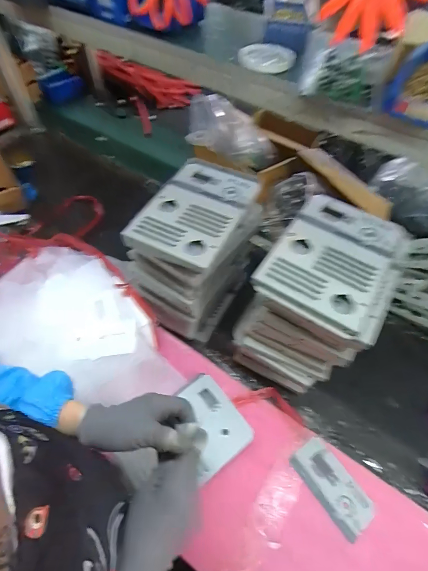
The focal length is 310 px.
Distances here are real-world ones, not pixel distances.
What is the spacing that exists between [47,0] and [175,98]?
2.006 ft

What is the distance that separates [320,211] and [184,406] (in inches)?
14.56

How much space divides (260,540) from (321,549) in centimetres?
9.8

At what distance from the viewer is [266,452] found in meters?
0.573

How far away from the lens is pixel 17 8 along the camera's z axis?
96.4 centimetres

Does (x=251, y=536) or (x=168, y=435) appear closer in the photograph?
(x=168, y=435)

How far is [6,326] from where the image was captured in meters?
0.631

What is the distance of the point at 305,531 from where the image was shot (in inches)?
19.90

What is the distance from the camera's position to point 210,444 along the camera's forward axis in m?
0.556

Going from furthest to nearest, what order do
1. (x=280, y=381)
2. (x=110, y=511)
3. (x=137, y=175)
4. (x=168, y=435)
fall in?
1. (x=137, y=175)
2. (x=280, y=381)
3. (x=168, y=435)
4. (x=110, y=511)

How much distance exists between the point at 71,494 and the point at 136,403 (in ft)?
0.425

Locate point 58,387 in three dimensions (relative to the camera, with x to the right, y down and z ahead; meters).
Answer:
(-0.206, 0.135, 0.405)

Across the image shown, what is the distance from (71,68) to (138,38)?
1214 mm

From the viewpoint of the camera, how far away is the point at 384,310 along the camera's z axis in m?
0.422

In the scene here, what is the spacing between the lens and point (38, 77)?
1485 millimetres

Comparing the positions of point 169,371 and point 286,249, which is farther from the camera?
point 169,371

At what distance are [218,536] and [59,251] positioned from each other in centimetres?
67.4

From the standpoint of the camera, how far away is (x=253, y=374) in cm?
65.1

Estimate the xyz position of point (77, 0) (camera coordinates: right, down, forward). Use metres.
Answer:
(-0.374, -0.781, 0.840)

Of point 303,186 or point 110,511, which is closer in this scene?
point 110,511

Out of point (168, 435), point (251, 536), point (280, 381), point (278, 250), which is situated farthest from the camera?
point (280, 381)

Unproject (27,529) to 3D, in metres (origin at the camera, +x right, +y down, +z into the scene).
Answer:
(-0.131, 0.172, 0.215)

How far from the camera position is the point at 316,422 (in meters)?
0.606
